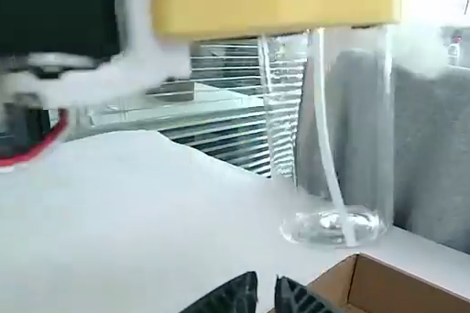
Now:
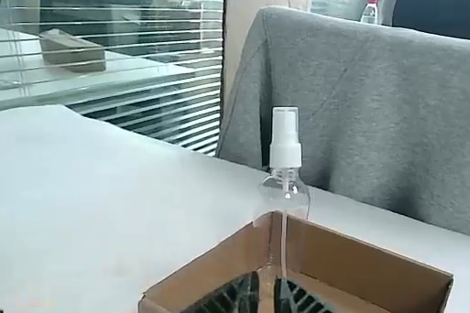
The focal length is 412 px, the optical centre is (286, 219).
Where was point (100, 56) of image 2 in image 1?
[190, 87]
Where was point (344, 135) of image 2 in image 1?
[428, 176]
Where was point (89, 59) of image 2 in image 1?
[179, 90]
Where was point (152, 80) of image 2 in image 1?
[233, 111]
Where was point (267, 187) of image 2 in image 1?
moved
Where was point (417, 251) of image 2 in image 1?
out of view
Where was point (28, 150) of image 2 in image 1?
[123, 172]
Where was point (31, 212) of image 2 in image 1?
[125, 230]
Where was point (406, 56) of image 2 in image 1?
out of view
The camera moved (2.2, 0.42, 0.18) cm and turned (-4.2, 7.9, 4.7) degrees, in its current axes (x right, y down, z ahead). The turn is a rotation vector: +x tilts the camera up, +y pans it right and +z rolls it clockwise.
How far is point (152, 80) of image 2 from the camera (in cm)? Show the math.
Match in image 1: (233, 111)
Lens distortion: small
Corrected for the turn = (233, 111) rotated by (4.2, -7.9, -4.7) degrees = (161, 82)
Shift in x = 161 − 152 = 9 px, too small to triangulate
Depth by eye ≈ 114.4 cm
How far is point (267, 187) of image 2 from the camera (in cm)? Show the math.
Match in image 1: it moved, so can't triangulate
Depth by eye ≈ 30.6 cm
